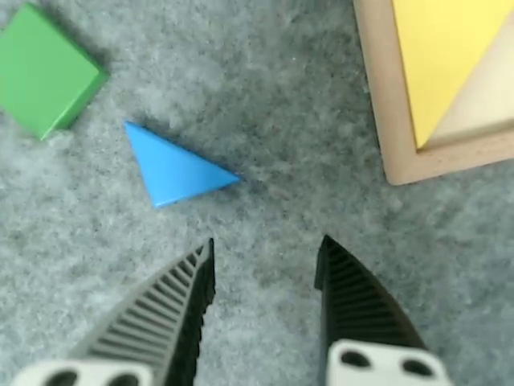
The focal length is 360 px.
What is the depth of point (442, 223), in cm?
14.3
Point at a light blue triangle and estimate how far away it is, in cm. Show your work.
Position in the image: (173, 168)
Opposite edges: (154, 205), (183, 148)
Apparent size = sqrt((183 - 154)**2 + (205 - 148)**2) = 64 px
True size ~ 2.4 cm
Distance = focal length * true size / apparent size = 360 * 2.4 / 64 = 13.5 cm
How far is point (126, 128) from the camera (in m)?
0.131
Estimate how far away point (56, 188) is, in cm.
14.4
